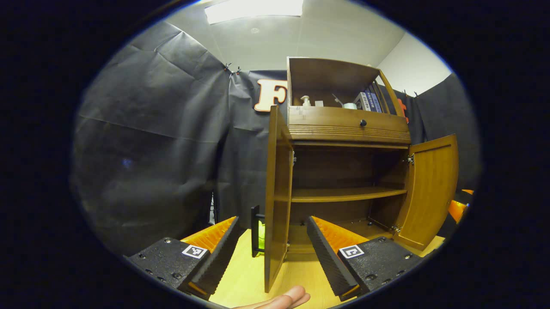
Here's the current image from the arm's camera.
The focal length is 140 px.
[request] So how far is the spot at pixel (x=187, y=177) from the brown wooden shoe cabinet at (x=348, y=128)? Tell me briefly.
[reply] ~627 mm
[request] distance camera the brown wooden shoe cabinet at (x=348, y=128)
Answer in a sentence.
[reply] The depth is 419 mm.
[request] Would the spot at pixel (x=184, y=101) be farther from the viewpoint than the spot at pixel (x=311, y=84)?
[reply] no
